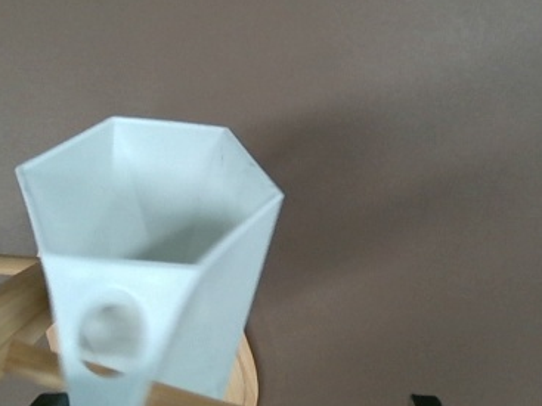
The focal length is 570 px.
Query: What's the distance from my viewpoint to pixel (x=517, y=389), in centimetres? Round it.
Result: 45 centimetres
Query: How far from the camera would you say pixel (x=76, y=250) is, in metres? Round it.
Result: 0.19 metres
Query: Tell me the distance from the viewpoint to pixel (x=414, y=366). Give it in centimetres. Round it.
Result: 44 centimetres
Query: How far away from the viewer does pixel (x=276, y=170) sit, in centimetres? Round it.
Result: 42 centimetres
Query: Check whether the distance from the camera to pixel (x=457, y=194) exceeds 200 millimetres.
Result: yep
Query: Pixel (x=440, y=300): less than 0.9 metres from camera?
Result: yep
